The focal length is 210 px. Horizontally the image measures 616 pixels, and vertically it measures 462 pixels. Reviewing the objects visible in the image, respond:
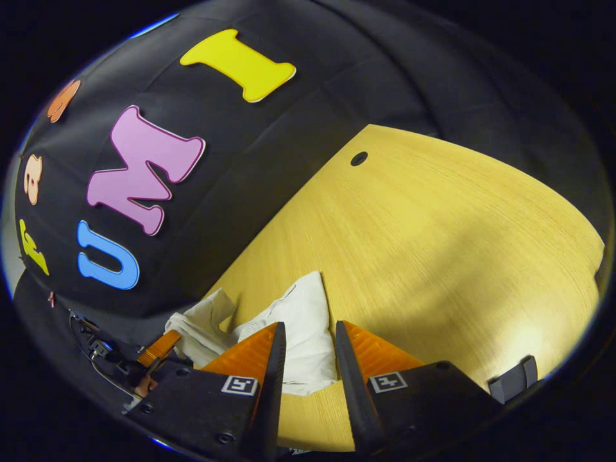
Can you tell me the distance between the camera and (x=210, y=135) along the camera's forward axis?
0.430 meters

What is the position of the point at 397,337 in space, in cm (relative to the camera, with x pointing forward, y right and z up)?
(20.4, 11.1, -14.7)

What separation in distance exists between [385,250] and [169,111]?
0.603 metres

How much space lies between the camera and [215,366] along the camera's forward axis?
7.8 cm

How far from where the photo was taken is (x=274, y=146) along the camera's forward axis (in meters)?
0.514

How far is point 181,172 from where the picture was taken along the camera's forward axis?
18.29 inches

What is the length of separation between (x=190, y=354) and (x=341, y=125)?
29.97 inches

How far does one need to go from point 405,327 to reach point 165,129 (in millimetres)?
666

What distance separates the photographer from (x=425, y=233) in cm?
25.8

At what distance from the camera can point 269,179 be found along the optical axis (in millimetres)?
577

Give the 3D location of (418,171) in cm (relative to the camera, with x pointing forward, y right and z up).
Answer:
(32.7, 20.3, 12.7)

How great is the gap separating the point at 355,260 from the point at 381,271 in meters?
0.058

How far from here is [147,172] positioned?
0.415 m

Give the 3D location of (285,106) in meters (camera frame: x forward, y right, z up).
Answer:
(0.443, -0.056, 0.368)

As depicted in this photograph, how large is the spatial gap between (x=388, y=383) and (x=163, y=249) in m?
0.754

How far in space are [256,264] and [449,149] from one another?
0.594 metres

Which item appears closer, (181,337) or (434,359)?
(434,359)

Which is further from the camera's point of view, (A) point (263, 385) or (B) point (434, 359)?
(B) point (434, 359)

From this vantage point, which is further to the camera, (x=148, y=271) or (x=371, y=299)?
(x=148, y=271)

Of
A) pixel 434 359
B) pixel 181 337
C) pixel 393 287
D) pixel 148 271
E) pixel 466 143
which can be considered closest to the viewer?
pixel 434 359

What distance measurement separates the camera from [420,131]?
51.9 cm

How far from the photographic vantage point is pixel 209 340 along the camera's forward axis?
0.350 meters

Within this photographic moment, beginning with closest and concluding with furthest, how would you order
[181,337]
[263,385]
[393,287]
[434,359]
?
[263,385]
[434,359]
[393,287]
[181,337]
